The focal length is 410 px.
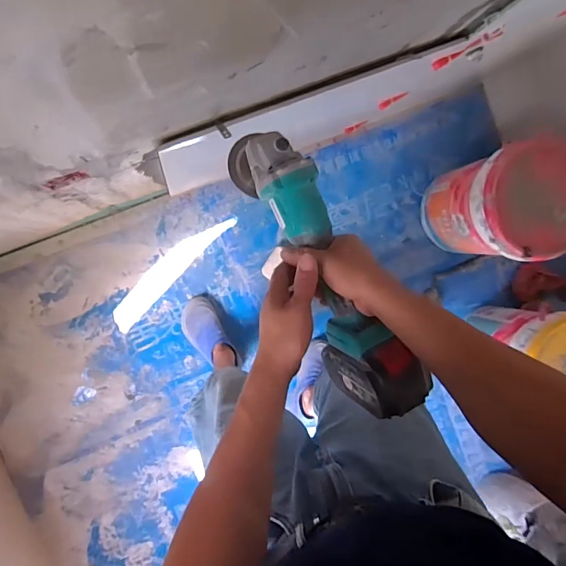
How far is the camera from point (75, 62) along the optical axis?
1.134ft

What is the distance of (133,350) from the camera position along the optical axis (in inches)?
48.32

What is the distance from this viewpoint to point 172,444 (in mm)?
1283

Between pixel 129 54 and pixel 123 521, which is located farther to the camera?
pixel 123 521

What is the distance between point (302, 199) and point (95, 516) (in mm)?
1265

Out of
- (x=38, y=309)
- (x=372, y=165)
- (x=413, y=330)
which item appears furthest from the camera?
(x=372, y=165)

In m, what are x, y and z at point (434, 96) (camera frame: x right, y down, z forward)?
(0.443, -0.562, 1.271)

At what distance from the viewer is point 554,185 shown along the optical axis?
1.092 m

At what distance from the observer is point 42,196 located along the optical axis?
718 mm

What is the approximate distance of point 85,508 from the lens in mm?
1227

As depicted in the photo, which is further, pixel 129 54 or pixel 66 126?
pixel 66 126

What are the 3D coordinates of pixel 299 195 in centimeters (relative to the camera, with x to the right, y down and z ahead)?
(1.5, -10.4, 48.8)

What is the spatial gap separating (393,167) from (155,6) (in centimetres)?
115.4

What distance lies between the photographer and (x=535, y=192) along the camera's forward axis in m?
1.095

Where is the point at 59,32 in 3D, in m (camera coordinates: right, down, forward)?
(-0.175, -0.195, 0.295)

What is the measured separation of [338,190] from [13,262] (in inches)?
40.61

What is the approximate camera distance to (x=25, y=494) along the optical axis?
1162 millimetres

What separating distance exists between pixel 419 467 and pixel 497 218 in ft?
2.393

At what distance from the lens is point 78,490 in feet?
3.976

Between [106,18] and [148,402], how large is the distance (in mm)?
1137

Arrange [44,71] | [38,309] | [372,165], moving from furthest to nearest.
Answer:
1. [372,165]
2. [38,309]
3. [44,71]

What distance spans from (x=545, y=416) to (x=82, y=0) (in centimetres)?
48.5

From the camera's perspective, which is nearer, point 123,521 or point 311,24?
point 311,24
